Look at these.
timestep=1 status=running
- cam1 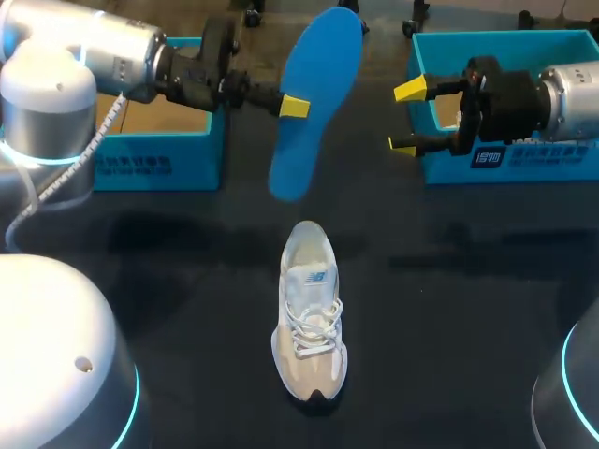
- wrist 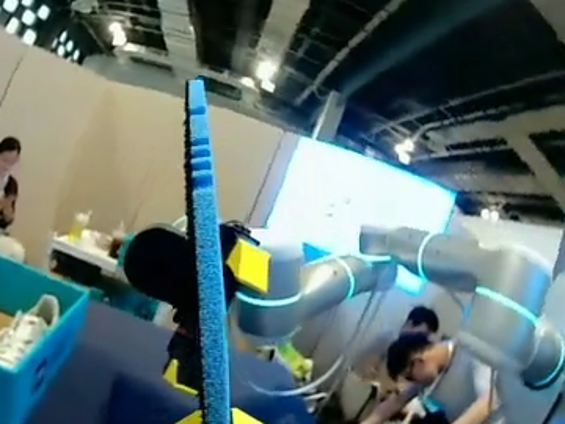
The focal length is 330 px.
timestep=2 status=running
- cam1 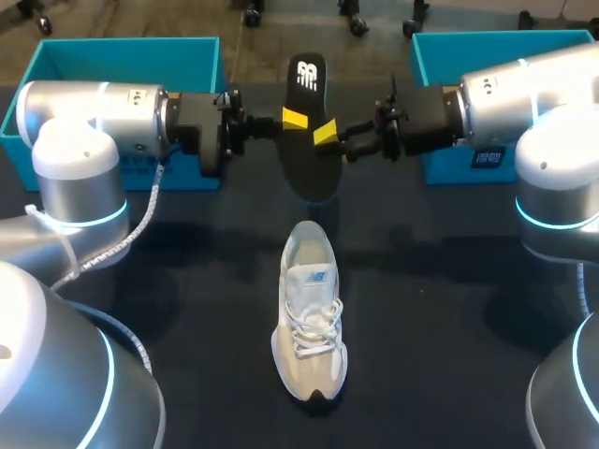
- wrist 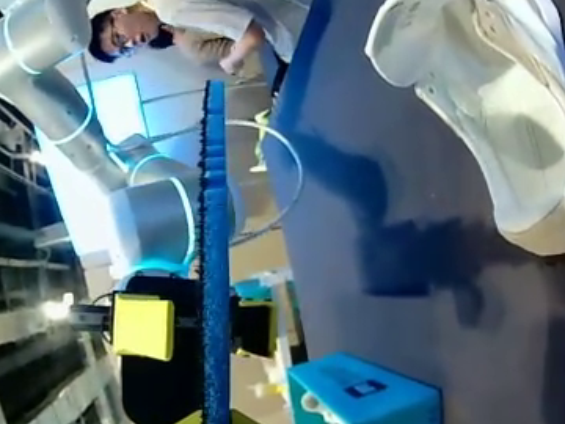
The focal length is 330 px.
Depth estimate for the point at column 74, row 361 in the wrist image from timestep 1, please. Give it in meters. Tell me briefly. Maybe 0.53m.
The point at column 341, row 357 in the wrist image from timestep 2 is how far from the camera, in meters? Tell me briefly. Somewhere near 0.65m.
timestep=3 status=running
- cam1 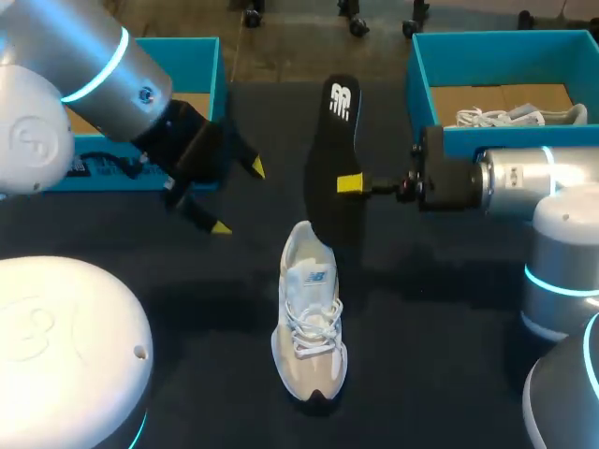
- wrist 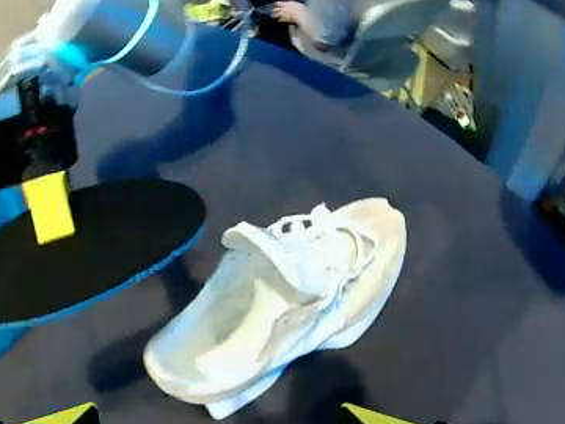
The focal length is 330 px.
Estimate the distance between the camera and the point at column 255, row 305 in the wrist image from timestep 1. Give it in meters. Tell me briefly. About 0.48m from the camera.
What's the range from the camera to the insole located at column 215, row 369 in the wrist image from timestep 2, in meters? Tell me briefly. About 0.07m.
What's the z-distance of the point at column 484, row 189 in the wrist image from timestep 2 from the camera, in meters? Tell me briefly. Close to 0.29m.
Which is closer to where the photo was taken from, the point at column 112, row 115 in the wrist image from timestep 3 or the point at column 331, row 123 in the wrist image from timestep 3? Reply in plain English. The point at column 331, row 123 in the wrist image from timestep 3.
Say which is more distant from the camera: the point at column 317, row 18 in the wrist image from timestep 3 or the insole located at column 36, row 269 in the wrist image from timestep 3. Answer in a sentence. That's the point at column 317, row 18 in the wrist image from timestep 3.
